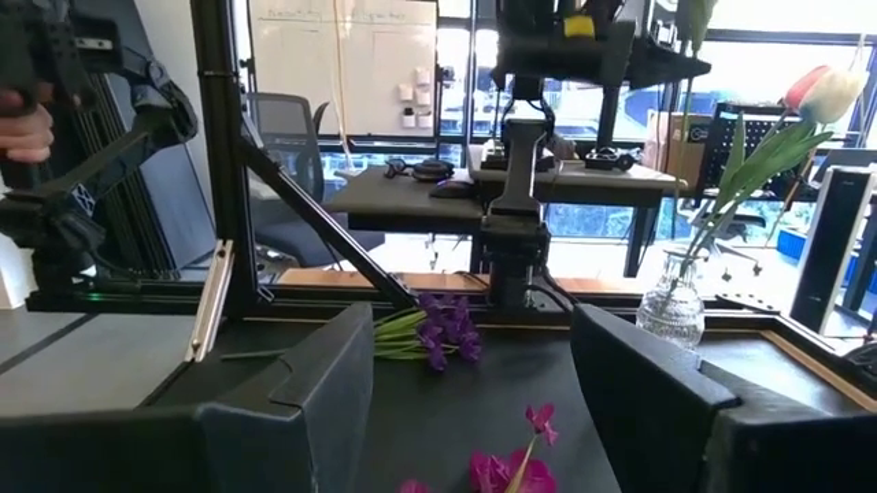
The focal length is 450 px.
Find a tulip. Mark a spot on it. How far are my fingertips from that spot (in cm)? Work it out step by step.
Where the fingertips would meet: at (490, 322), depth ≈ 10.9 cm
Tulip: at (824, 93), depth ≈ 37.8 cm
Forward = object depth - fingertip depth = 37.8 - 10.9 = 26.9 cm
Right of the fingertips ≈ 31.2 cm
Down from the fingertips ≈ -14.9 cm
Total distance = √(forward² + right² + down²) = √(26.9² + 31.2² + (-14.9)²) = 43.8 cm
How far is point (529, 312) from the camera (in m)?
0.588
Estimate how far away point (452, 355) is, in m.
0.515
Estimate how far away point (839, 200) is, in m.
1.894
